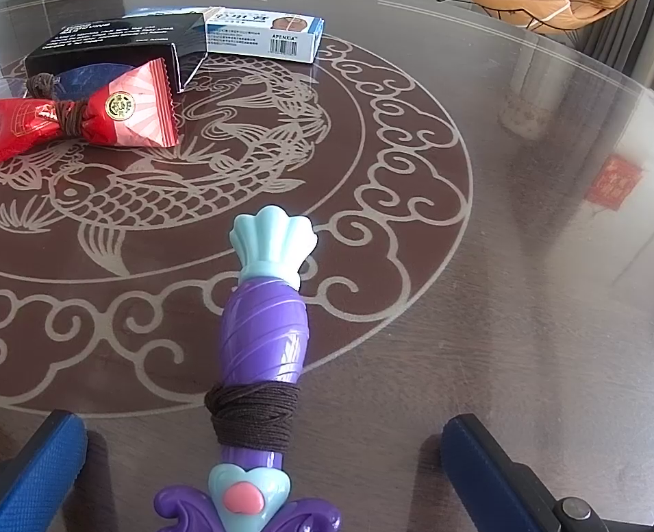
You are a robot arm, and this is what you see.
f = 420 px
I want to know how far pixel (308, 483) is from pixel (317, 42). Report lengths in mm. Tell me briefly. 248 mm
What's the straight distance from pixel (507, 413) over to pixel (207, 419), in mm? Tell me briefly. roughly 95 mm
Camera-to-pixel (207, 419) range, in mm? Tell me briefly. Its depth is about 111 mm.
How far would I have to move to get from pixel (298, 467) to pixel (276, 20) in a straight line, in mm? Tell me briefly. Estimated: 264 mm.
Is pixel (317, 42) less than 170 mm out from the lens? Reply YES or NO. NO
Figure out whether pixel (298, 467) or pixel (353, 329) is nearer the camera. Tell me briefly. It's pixel (298, 467).
